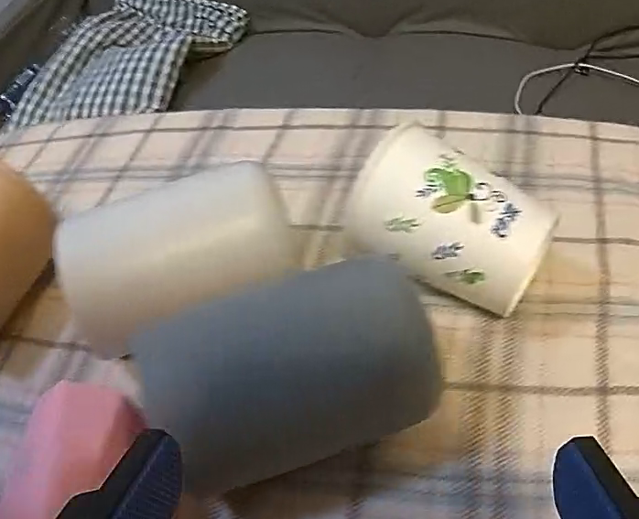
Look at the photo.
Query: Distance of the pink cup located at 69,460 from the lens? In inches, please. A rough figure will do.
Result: ~7 inches
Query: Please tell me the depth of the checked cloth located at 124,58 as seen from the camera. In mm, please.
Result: ~810 millimetres
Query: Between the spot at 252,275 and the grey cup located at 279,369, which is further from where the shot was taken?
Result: the spot at 252,275
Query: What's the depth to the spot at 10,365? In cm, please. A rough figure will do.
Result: ~28 centimetres
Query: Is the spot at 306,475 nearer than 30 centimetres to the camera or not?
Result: yes
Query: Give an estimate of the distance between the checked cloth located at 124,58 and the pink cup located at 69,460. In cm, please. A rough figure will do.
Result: ~77 centimetres
